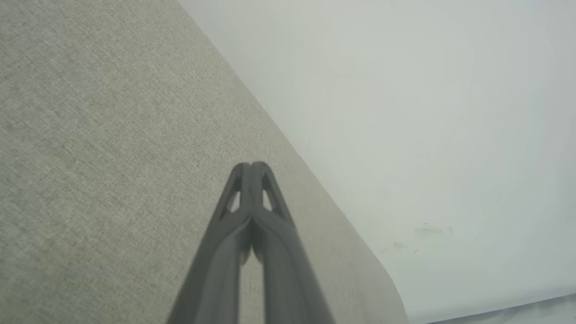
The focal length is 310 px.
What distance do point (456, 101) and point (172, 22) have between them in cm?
57.6

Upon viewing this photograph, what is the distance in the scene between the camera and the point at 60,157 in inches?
6.28

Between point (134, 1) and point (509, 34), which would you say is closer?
point (134, 1)

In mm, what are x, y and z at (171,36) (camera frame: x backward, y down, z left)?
(-312, -134, 124)

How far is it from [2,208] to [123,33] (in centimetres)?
17.4

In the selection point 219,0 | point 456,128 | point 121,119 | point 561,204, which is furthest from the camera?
point 561,204

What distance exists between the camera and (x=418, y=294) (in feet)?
3.583

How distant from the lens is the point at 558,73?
2.013 ft

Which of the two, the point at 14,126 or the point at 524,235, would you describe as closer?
the point at 14,126

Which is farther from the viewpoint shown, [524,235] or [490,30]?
[524,235]

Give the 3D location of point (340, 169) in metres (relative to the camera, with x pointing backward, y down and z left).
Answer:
(-0.772, 0.018, -0.129)

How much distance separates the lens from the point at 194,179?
245 millimetres

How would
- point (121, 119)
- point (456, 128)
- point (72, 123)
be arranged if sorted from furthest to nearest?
point (456, 128)
point (121, 119)
point (72, 123)

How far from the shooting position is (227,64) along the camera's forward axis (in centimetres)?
40.9

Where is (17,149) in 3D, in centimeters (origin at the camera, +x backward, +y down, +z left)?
(-14.2, -0.6, 13.7)

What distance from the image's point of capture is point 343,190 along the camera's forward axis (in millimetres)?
814

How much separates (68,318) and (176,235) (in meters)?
0.079

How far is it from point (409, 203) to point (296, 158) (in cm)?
49.1

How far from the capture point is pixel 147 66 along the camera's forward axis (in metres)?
0.252

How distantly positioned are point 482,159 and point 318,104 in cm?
40.8

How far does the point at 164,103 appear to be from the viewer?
0.251 metres

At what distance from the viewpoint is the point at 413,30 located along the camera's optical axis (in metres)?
0.568

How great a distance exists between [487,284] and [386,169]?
61.5 centimetres
